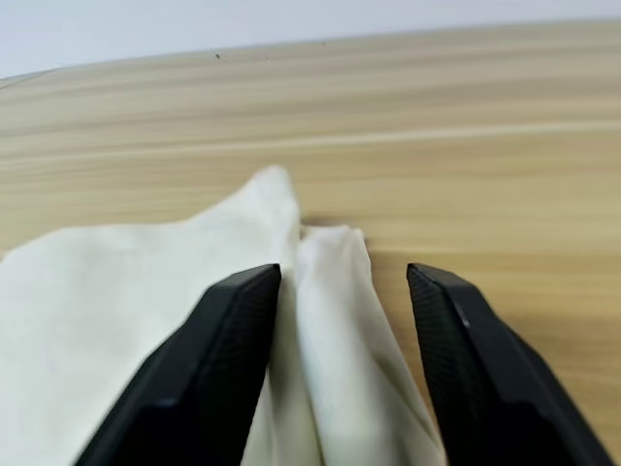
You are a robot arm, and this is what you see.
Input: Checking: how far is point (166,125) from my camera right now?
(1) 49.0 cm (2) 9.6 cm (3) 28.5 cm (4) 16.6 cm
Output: (3)
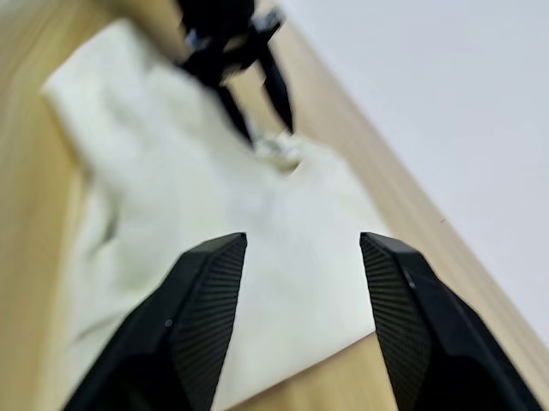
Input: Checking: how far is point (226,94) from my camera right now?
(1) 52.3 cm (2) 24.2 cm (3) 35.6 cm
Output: (2)
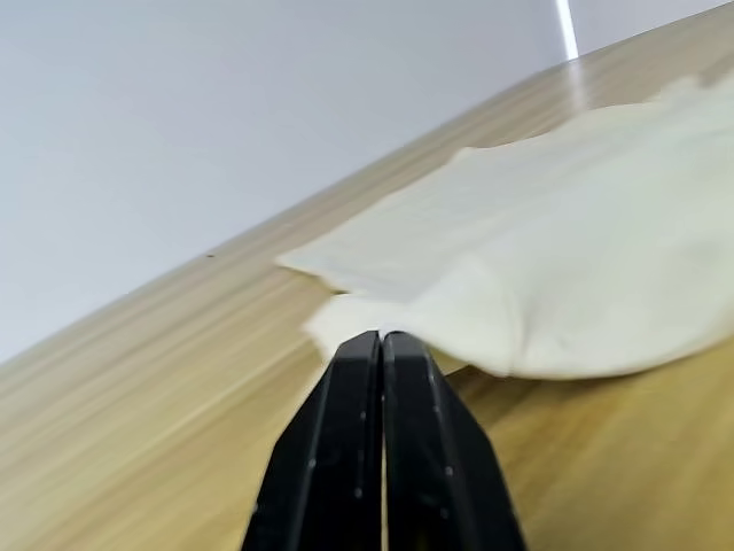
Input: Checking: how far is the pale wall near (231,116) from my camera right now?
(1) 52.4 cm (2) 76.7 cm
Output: (1)
